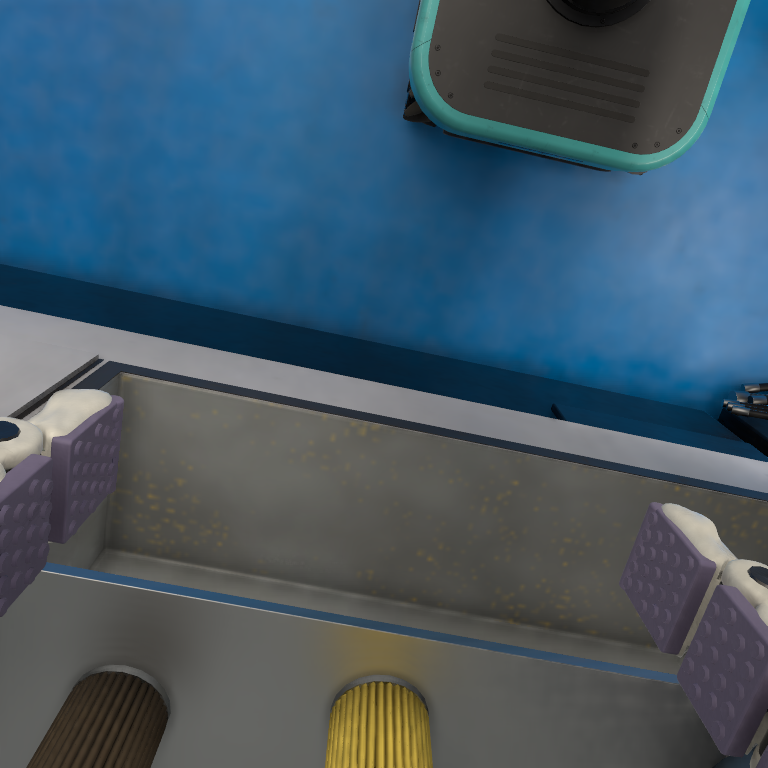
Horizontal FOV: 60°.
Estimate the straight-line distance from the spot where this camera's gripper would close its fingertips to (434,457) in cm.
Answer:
61.5

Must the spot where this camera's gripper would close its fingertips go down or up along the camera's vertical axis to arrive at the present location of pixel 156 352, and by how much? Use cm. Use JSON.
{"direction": "up", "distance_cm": 6.3}

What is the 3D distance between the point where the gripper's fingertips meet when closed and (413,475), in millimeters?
623

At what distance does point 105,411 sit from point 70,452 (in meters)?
0.015

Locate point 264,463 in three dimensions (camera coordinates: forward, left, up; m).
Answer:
(0.759, 0.137, -0.091)

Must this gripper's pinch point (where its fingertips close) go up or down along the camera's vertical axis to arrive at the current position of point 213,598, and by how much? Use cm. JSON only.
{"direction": "down", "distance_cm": 11.9}

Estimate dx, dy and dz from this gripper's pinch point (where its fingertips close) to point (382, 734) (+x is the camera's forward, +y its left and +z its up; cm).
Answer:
(26.4, 0.1, -19.4)

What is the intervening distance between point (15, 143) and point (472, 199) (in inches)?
34.39

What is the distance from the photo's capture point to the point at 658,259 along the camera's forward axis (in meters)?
1.321

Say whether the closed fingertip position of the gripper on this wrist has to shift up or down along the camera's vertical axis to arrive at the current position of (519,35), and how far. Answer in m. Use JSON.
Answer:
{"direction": "up", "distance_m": 0.540}

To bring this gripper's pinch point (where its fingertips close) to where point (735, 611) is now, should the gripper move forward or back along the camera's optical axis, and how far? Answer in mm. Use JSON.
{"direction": "back", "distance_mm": 34}

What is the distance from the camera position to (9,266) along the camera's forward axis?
1.287 metres

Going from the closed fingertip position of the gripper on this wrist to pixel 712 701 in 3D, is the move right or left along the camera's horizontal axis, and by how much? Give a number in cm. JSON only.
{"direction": "right", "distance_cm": 5.7}

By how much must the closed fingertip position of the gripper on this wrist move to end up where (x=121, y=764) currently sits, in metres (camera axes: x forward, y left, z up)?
(0.250, 0.158, -0.204)

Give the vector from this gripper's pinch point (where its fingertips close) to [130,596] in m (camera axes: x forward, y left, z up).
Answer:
(0.290, 0.168, -0.116)

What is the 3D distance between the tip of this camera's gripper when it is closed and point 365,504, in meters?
0.640

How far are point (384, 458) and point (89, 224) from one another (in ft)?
2.905

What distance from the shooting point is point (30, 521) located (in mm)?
108

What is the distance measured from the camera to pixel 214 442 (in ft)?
2.463

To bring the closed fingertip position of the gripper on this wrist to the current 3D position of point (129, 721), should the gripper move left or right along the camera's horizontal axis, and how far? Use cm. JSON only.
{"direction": "left", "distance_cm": 16.2}
